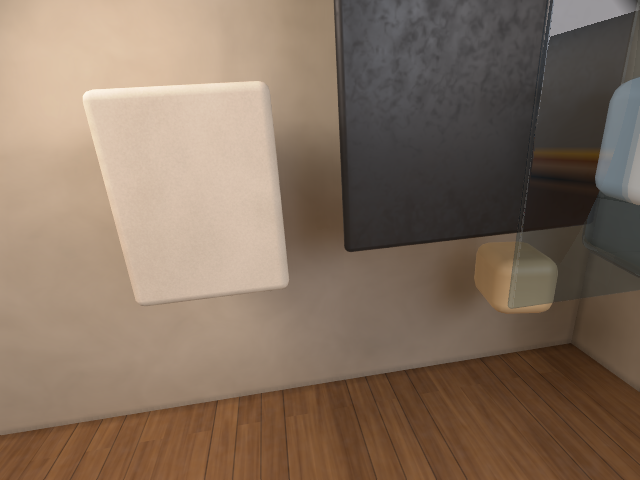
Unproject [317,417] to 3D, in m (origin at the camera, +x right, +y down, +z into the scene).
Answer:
(-0.013, 0.905, 1.782)

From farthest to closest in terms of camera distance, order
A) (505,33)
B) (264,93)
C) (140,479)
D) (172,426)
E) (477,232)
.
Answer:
(172,426) > (140,479) > (477,232) > (505,33) > (264,93)

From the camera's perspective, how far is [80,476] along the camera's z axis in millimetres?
1557

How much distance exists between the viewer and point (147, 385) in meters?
1.840

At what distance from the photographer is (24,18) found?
1.280 meters

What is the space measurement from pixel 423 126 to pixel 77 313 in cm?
172.9

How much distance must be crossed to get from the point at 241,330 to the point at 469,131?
140.4 centimetres

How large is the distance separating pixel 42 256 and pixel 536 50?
203.4 cm

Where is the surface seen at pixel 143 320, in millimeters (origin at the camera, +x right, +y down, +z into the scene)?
(-870, 397, 1722)

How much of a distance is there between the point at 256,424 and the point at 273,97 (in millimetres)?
1569

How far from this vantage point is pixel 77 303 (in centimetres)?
164.5

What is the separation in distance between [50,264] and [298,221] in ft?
3.710

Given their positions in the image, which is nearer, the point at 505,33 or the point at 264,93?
the point at 264,93

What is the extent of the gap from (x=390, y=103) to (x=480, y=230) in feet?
1.703

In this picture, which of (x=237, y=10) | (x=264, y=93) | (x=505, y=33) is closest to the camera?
(x=264, y=93)

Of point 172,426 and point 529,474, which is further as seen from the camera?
point 172,426

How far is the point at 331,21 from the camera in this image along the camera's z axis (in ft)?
4.709

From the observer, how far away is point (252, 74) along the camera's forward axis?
145.3 centimetres

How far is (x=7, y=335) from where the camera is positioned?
1642mm

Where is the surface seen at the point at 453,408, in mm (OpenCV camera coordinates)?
(680, 859, 1781)

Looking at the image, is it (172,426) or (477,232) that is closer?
(477,232)

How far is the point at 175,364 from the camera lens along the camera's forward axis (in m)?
1.826

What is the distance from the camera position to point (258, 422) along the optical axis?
5.825 feet
